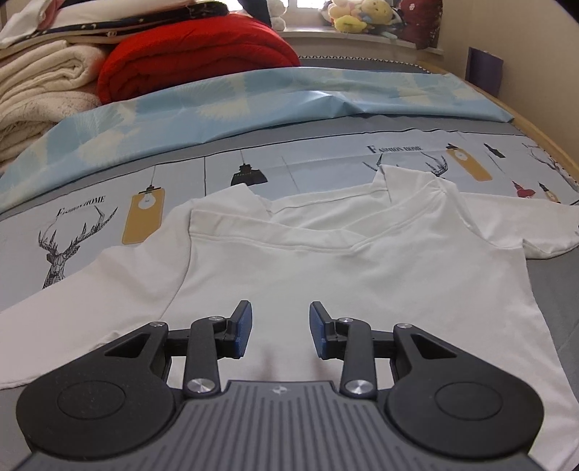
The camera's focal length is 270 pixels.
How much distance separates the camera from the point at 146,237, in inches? Depth: 13.5 inches.
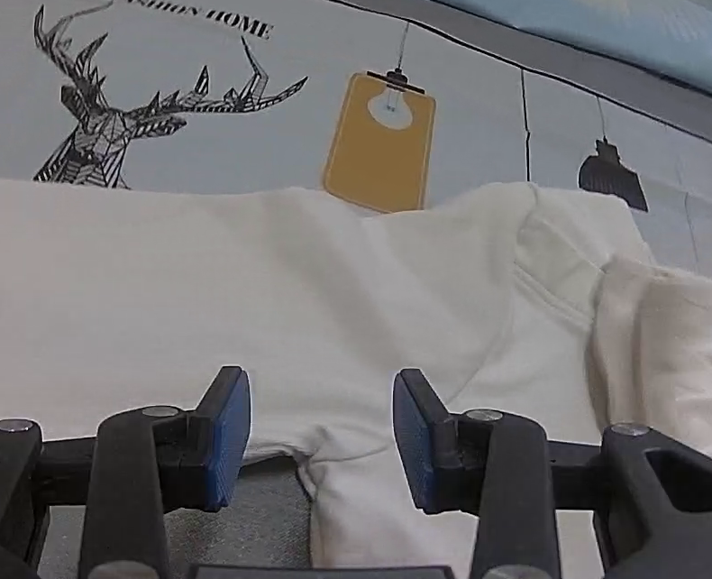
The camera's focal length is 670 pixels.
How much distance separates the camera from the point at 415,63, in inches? Depth: 18.3 inches.
